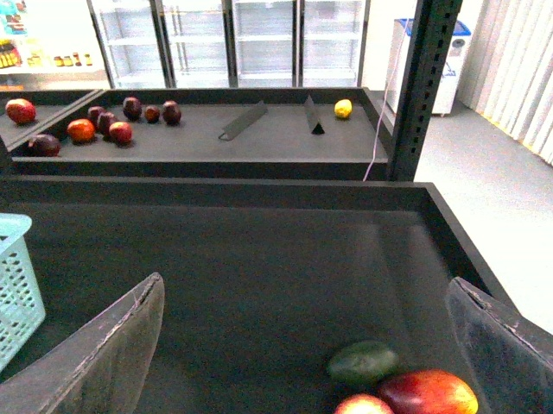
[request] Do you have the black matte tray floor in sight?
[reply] yes
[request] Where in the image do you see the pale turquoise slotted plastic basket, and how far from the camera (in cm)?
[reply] <16, 285>, 50.4 centimetres
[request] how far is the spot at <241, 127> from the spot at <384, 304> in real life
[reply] It's about 90.9 centimetres.
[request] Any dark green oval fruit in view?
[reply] yes
